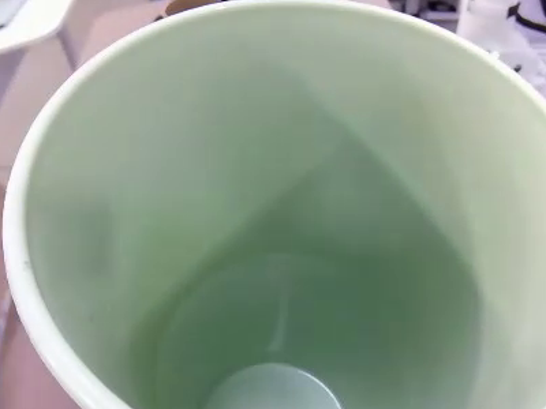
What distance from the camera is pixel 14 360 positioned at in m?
0.494

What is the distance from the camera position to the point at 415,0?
7.735ft

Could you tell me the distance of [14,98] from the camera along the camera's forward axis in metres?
2.325

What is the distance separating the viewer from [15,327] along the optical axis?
0.521m

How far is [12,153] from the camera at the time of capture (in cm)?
203.4

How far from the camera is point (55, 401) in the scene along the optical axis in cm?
46.1

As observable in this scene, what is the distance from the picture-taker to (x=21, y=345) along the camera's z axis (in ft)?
1.659

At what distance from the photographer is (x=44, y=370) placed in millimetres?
486

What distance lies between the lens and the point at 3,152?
2048 millimetres
